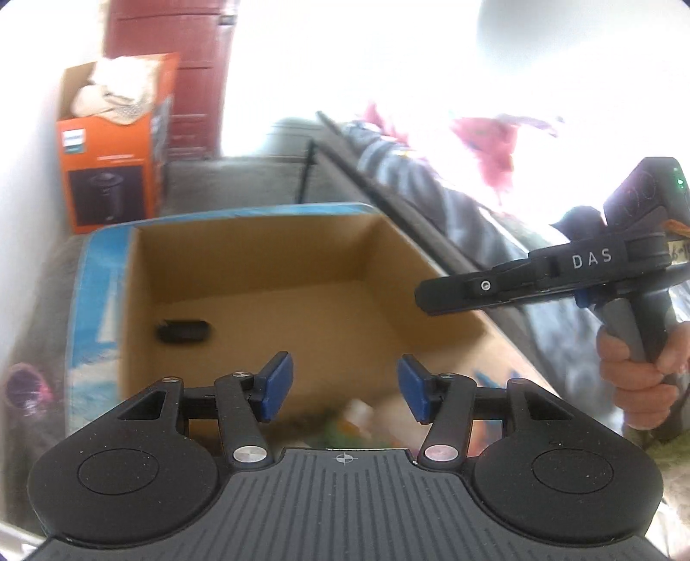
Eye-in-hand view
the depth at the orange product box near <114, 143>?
The depth is 33.6in.
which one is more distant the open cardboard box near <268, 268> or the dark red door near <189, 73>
That's the dark red door.
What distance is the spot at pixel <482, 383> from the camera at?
Close to 14.2in.
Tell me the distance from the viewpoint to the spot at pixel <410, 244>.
It's 14.1in away.
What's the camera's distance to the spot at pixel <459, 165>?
About 31.6in.
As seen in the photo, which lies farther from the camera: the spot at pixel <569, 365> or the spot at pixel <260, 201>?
The spot at pixel <260, 201> is more distant.
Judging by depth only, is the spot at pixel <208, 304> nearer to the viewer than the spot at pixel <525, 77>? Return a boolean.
True
